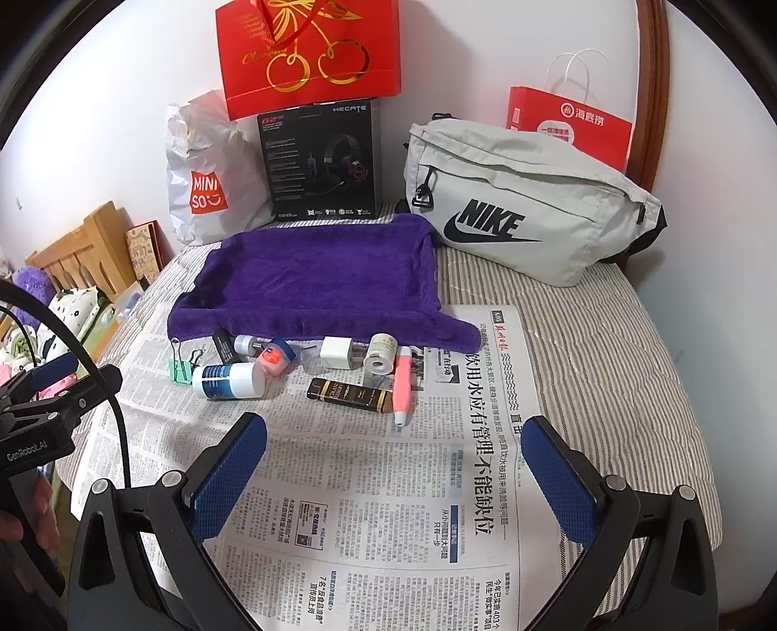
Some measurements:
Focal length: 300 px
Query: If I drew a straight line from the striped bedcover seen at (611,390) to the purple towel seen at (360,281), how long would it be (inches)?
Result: 13.7 in
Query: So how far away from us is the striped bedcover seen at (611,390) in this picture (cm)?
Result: 27.3 cm
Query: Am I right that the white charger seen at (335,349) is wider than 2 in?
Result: No
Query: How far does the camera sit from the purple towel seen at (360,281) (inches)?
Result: 15.8 in
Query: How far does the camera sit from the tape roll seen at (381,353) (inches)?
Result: 11.3 in
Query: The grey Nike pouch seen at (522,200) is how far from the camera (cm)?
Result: 35.4 cm
